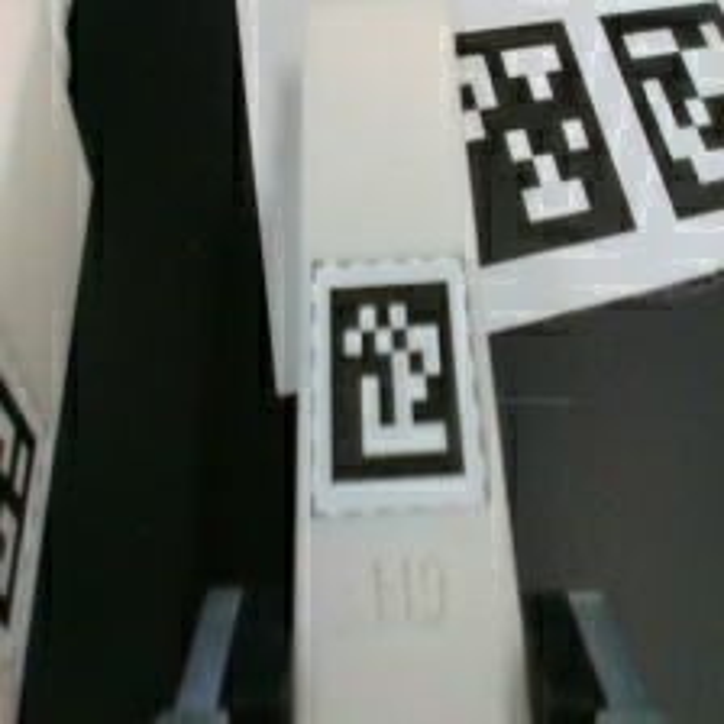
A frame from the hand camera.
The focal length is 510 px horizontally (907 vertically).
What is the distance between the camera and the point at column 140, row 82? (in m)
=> About 0.135 metres.
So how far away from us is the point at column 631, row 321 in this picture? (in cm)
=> The point at column 631, row 321 sits about 13.0 centimetres away.
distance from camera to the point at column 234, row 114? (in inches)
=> Close to 5.3 inches.
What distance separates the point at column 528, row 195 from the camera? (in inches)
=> The point at column 528, row 195 sits about 5.4 inches away.
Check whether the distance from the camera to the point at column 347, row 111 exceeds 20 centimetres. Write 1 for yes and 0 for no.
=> 0
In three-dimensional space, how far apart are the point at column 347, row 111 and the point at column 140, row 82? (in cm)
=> Roughly 6.6 centimetres in a straight line.
